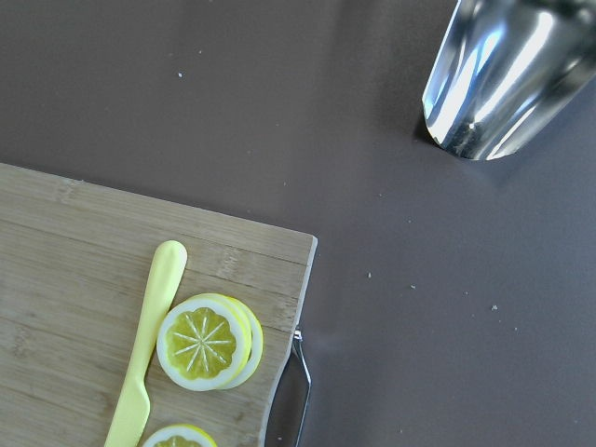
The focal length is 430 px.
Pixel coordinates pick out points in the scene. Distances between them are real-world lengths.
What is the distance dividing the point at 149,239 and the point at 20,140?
5.88 inches

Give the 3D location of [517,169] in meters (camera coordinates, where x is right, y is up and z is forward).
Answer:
(0.145, 0.035, 0.285)

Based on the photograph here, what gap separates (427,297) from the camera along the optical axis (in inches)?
11.18

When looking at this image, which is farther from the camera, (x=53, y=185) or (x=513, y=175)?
(x=53, y=185)

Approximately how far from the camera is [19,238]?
0.315 m

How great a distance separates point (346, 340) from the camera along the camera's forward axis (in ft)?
0.944

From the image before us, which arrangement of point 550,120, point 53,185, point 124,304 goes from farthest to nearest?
point 53,185, point 124,304, point 550,120

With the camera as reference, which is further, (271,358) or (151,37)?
(151,37)

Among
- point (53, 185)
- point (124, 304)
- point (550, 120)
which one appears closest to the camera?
point (550, 120)

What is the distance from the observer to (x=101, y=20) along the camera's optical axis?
0.348 meters

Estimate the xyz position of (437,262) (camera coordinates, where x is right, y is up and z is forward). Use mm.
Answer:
(92, -27, 286)

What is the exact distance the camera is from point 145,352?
0.282 meters

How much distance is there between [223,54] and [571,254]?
0.281m

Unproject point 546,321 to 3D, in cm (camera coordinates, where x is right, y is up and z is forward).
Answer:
(15.6, -6.3, 27.1)

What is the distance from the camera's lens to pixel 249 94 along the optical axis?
32.1cm

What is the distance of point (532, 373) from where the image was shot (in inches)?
10.59

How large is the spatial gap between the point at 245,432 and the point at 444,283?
160 millimetres

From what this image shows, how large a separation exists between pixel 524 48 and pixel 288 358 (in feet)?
0.817

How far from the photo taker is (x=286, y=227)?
30.4 cm

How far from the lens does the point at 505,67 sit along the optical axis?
27.2 centimetres

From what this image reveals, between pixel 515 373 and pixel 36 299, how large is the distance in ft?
1.075

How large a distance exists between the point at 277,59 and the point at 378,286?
18.2cm
